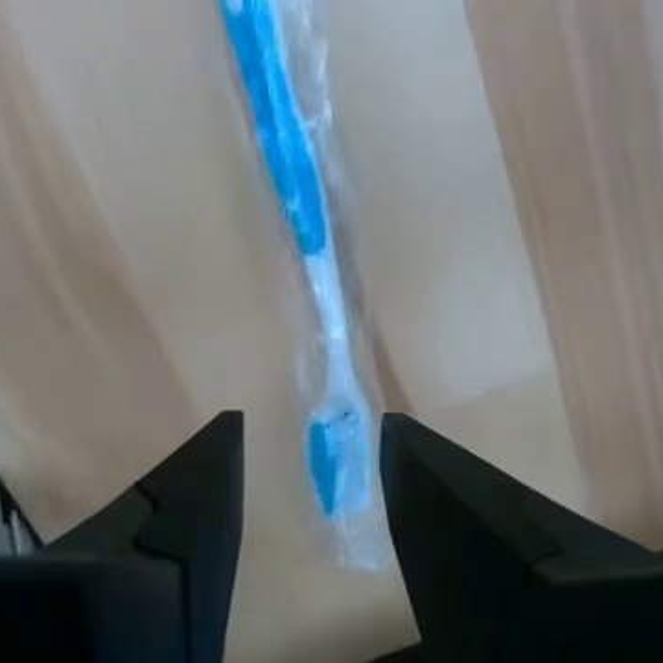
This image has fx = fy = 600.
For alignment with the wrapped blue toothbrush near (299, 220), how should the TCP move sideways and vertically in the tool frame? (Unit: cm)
left 0.1, up 3.3
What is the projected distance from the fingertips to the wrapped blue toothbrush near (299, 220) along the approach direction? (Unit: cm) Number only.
3.7
